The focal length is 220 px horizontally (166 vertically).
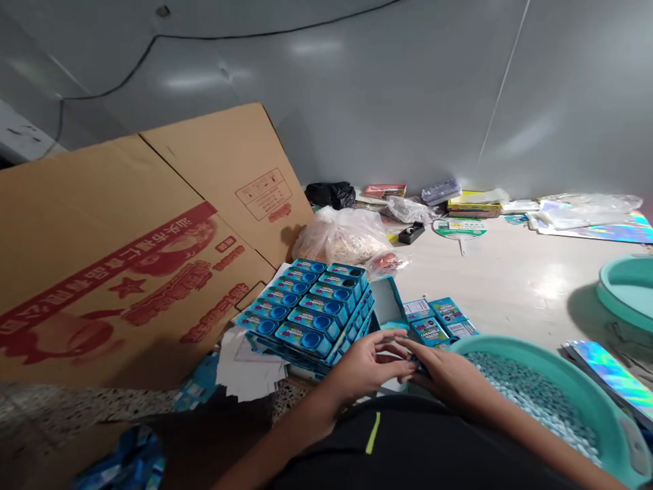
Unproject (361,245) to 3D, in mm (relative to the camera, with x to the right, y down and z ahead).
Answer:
(149, 2, 887)

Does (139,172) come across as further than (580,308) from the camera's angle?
No

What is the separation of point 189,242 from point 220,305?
12.57 inches

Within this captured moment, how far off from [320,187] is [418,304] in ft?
3.203

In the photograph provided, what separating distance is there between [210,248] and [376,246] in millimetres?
602

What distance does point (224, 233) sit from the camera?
2.350 feet

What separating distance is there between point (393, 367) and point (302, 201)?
0.867 meters

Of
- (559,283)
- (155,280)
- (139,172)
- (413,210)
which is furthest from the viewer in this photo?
(413,210)

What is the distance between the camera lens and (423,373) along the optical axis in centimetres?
27.4

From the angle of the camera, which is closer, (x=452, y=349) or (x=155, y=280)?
(x=452, y=349)

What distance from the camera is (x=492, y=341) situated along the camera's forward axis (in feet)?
1.619

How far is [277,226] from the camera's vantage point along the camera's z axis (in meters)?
0.905

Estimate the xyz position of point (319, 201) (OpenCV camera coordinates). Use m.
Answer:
(-0.034, -0.328, 1.227)

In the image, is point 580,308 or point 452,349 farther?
point 580,308

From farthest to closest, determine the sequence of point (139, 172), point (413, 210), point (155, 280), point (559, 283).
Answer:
point (413, 210), point (559, 283), point (155, 280), point (139, 172)

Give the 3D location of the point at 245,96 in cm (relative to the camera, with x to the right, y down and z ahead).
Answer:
(-42.3, -103.5, 116.5)

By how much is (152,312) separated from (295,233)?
0.581 m

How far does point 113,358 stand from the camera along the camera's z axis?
1.940 ft

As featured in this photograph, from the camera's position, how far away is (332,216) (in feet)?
2.762

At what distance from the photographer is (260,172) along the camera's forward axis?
0.762 metres

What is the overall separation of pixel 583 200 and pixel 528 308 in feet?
2.399

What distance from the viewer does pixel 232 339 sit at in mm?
786

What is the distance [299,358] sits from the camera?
47.4 cm
